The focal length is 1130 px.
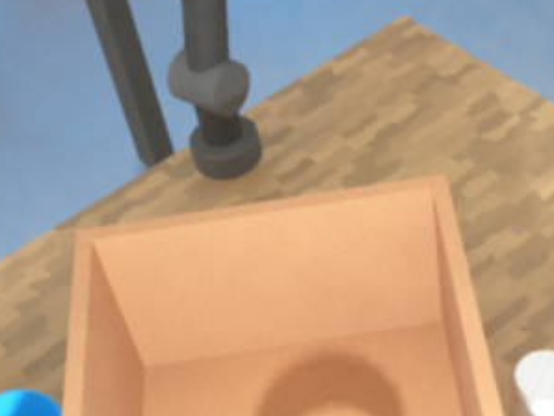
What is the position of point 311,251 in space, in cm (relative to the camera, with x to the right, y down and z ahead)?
(2.8, 3.6, 93.9)

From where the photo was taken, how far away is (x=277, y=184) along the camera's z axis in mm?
1179

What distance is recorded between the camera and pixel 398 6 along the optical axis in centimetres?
259.9

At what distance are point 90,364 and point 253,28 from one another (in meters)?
1.86

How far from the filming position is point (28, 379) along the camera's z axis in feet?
3.43

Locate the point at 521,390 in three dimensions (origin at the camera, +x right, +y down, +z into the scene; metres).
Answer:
(0.173, 0.130, 0.787)

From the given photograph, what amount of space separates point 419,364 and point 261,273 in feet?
0.53

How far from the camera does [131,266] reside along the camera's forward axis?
3.078 feet

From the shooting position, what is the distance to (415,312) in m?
1.00

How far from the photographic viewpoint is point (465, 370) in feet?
2.71

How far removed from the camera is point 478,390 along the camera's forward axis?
0.75 meters

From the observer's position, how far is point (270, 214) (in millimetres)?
907

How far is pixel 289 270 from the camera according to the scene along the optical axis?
95.3cm

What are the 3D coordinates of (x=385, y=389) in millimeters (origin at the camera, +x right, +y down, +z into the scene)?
(94, 157, 967)
